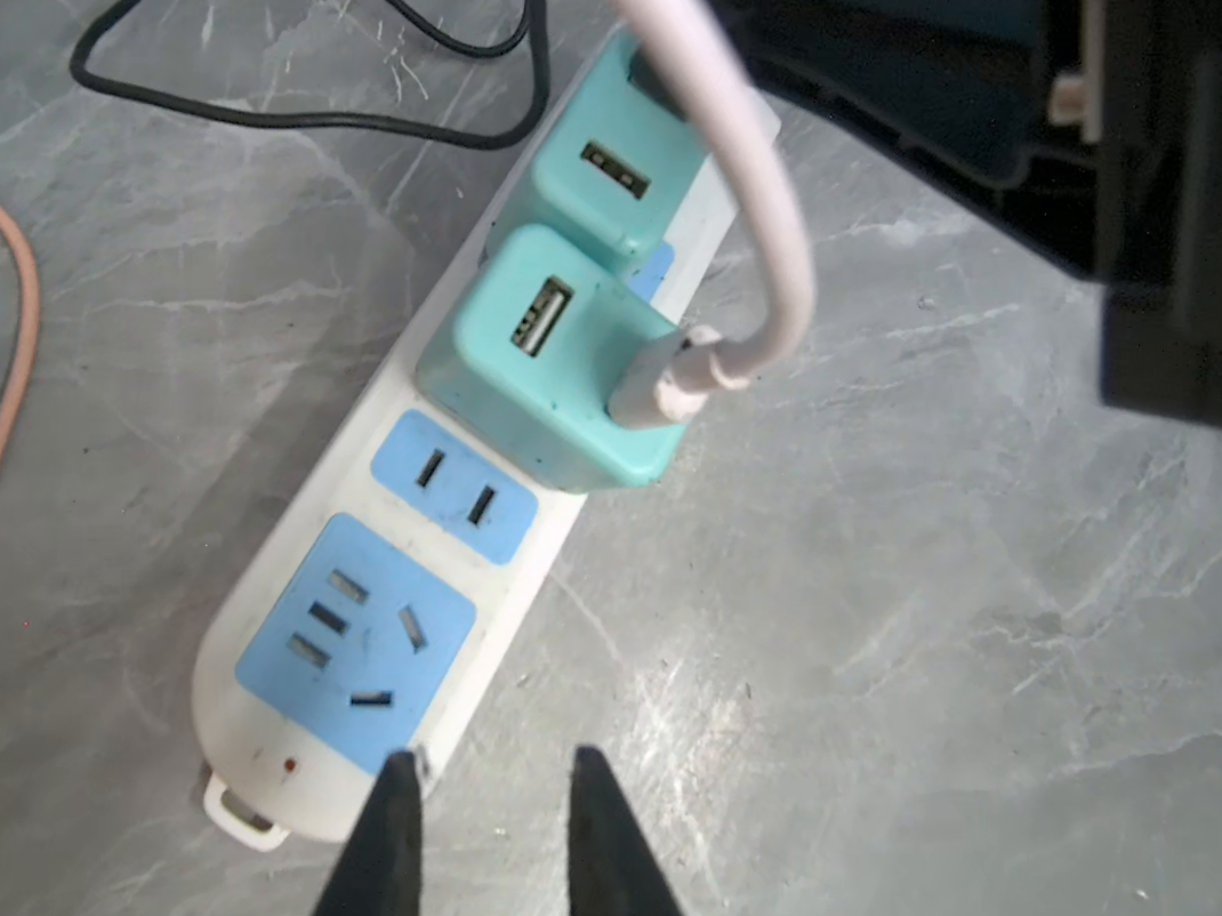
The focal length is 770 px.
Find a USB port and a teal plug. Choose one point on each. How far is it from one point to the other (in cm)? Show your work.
USB port: pixel (543, 314), depth ≈ 12.3 cm
Teal plug: pixel (604, 185), depth ≈ 12.9 cm
Offset across the image ≈ 2.3 cm
Depth offset = 12.9 − 12.3 = 0.6 cm
Distance = √(offset across the image² + depth offset²) = √(2.3² + 0.6²) = 2.4 cm
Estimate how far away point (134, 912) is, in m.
0.151
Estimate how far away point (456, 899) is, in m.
0.164
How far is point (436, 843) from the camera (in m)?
0.166
